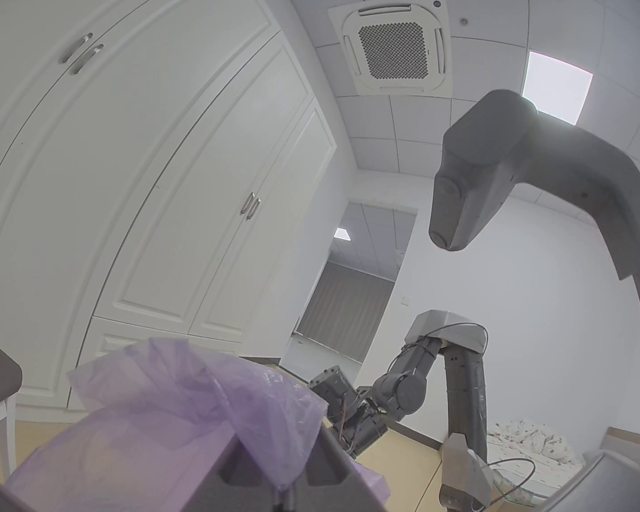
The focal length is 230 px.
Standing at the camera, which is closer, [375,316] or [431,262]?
[431,262]

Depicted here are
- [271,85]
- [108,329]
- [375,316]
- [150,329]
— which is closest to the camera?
[108,329]

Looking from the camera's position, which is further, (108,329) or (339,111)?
(339,111)

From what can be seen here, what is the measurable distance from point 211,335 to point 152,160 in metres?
0.757

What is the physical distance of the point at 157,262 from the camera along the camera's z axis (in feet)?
2.112

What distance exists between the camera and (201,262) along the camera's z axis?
0.808 m

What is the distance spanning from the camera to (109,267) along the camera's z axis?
19.74 inches

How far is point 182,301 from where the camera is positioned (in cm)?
76.7

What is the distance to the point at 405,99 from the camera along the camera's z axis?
194.5 cm

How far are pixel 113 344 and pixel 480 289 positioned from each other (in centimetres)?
287.0

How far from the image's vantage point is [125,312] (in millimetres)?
565

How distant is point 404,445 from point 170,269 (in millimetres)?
2293

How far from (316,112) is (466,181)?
4.295 ft

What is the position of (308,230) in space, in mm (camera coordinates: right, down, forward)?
(-126, -274, 2526)

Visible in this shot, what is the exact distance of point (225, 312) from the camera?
0.984 meters

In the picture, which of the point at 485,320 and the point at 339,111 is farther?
the point at 339,111

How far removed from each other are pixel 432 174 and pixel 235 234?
2686 mm

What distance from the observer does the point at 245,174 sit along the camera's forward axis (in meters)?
0.893

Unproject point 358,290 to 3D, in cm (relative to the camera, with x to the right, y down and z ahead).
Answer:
(101.7, 88.4, 602.9)

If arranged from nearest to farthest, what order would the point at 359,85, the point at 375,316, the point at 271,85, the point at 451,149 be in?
the point at 451,149 → the point at 271,85 → the point at 359,85 → the point at 375,316

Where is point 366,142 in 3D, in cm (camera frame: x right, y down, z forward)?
(59.5, -138.6, 274.4)

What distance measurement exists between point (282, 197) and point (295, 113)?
42.4cm

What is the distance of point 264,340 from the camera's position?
92.05 inches
